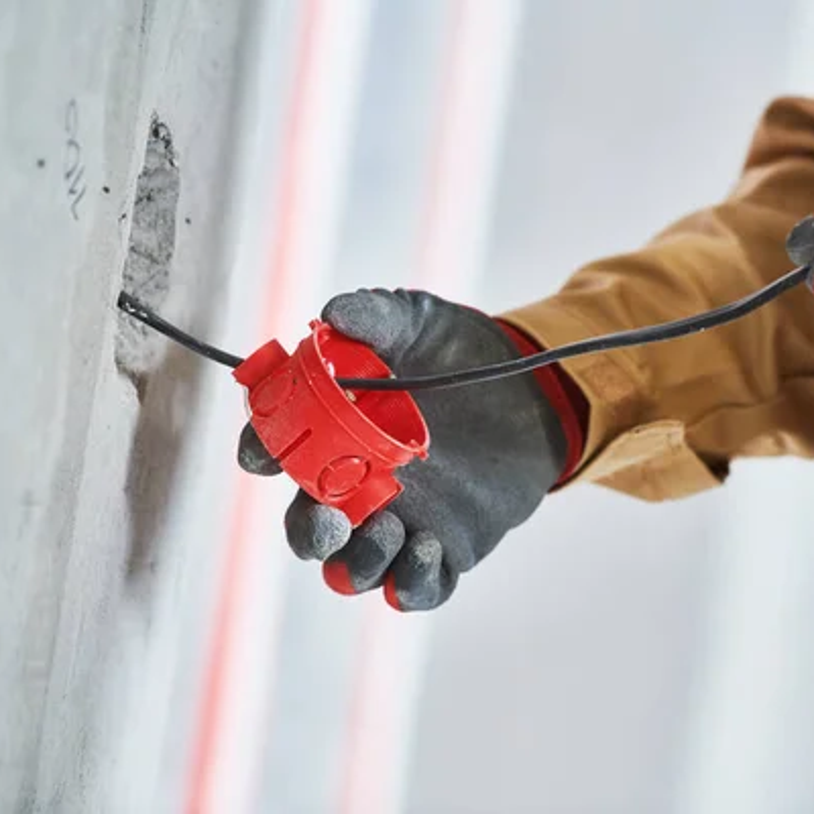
distance camera the black electrical cable at [513, 365] Answer: Approx. 973 mm
The red and grey work glove at [458, 464] nearer to the lens than the red electrical junction box? Write 1 for yes and 0 for no. Answer: 0
how far away is the point at [320, 654] from the camera in this shot Answer: Approx. 1533 mm
Is the point at [355, 497] farther from the camera than the point at [572, 450]? Write 1 for yes and 0 for no. Answer: 0
Find the distance between the point at [676, 267] and the camera. Answer: Approx. 1243 mm
How distant is the red electrical junction box at [332, 420] from the red and grey work glove at [458, 464]? Answer: Approx. 155 mm
